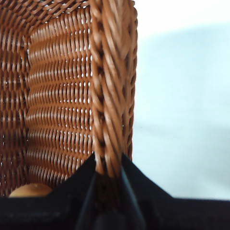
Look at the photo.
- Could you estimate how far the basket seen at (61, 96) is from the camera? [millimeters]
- 207 mm
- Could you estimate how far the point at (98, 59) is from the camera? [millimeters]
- 107 mm
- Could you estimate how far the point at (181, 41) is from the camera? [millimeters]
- 345 mm
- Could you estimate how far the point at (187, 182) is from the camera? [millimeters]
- 277 mm
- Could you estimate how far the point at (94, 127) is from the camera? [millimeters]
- 109 mm
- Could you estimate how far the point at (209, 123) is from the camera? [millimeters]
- 284 mm
